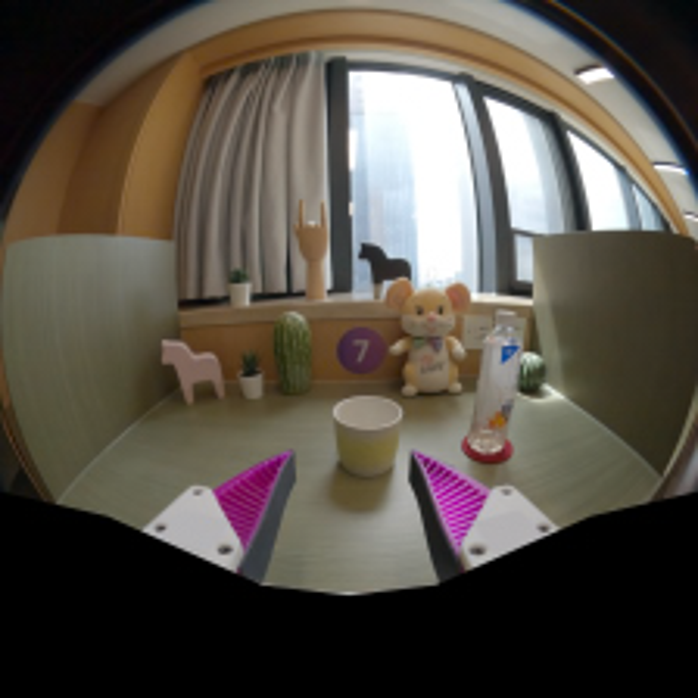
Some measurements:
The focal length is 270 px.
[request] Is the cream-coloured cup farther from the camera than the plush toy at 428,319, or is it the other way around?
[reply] The more distant is the plush toy.
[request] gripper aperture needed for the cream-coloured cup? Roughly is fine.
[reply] 8 centimeters wide.
